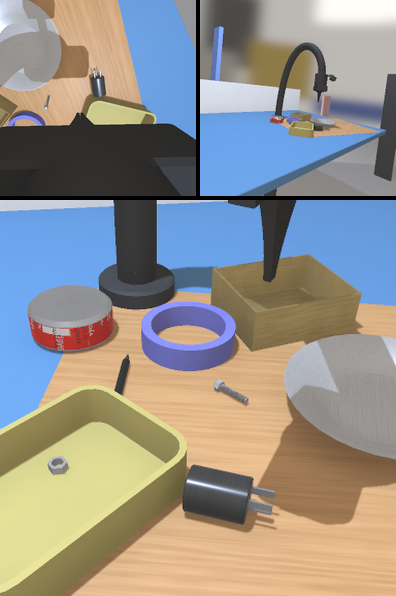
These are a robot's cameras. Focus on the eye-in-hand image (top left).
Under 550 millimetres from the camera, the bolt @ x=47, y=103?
Yep.

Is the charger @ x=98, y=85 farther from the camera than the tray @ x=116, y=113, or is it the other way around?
tray

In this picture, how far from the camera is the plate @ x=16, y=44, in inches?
9.1

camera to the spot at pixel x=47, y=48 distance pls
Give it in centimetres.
24.8

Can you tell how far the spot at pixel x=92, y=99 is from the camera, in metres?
0.300

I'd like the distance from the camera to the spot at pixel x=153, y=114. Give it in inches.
13.2

